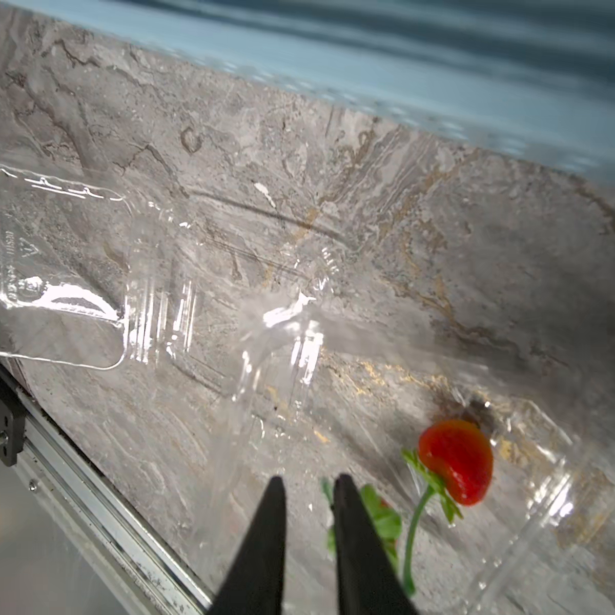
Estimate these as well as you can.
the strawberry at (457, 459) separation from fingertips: 5.3 cm
